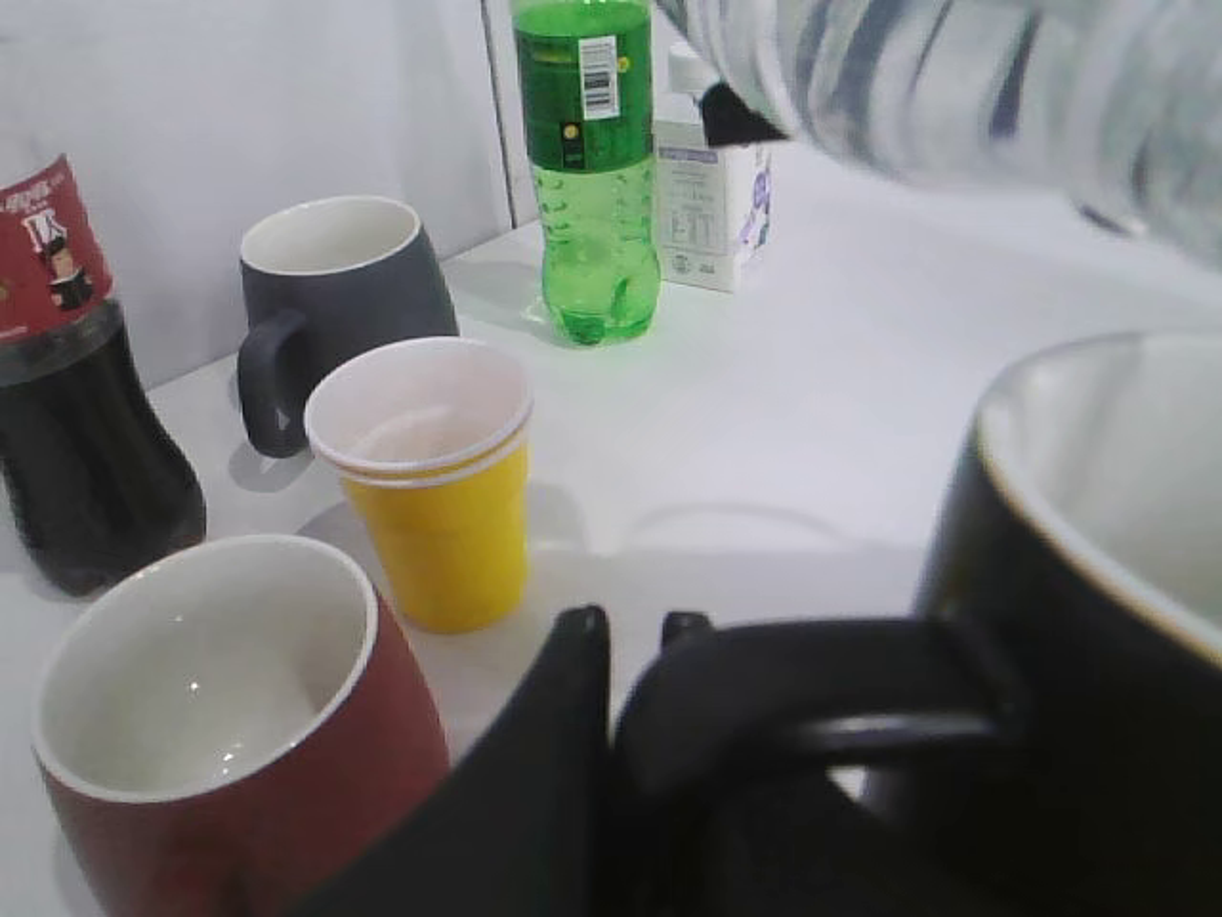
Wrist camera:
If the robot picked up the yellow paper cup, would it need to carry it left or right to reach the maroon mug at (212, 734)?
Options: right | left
left

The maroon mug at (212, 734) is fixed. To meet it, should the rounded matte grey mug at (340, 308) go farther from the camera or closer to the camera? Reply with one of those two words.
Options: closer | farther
closer

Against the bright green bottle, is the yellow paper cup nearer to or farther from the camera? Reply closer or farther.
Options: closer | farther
closer

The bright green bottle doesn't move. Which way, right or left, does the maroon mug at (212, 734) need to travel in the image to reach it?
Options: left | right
right

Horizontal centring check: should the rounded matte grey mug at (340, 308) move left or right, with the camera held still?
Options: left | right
right

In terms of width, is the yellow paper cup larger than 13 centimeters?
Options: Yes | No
No

